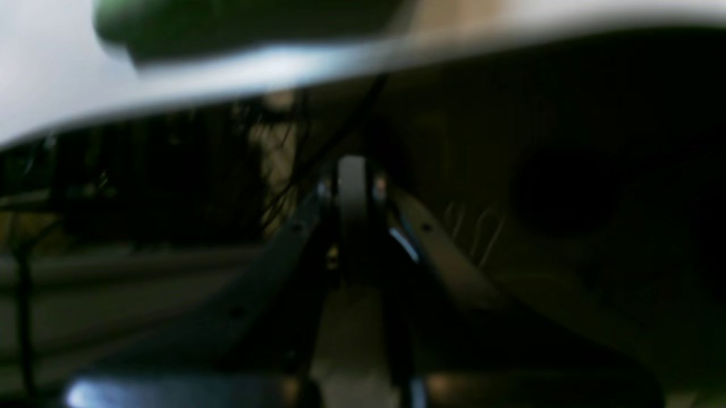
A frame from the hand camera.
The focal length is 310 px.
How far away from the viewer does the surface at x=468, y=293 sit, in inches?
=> 2.4 in.
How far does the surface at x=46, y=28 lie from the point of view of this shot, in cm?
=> 23.0 cm.
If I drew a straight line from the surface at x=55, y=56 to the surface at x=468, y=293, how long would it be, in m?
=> 0.326 m.
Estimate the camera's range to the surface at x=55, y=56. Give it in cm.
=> 22.7 cm.
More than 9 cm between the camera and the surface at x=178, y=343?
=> Nope.
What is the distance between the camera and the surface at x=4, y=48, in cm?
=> 24.2 cm.
